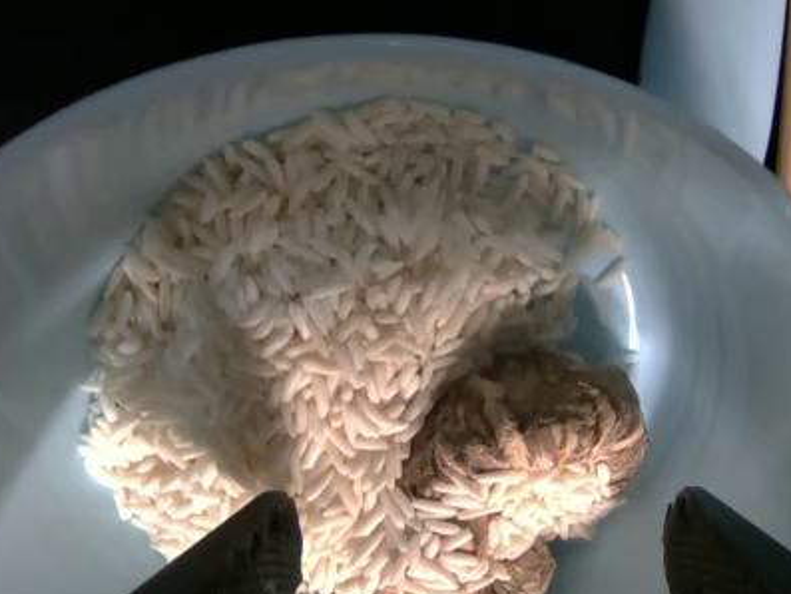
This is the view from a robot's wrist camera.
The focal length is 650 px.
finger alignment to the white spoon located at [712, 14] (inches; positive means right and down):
[1.3, -2.7]
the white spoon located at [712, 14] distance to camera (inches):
3.6
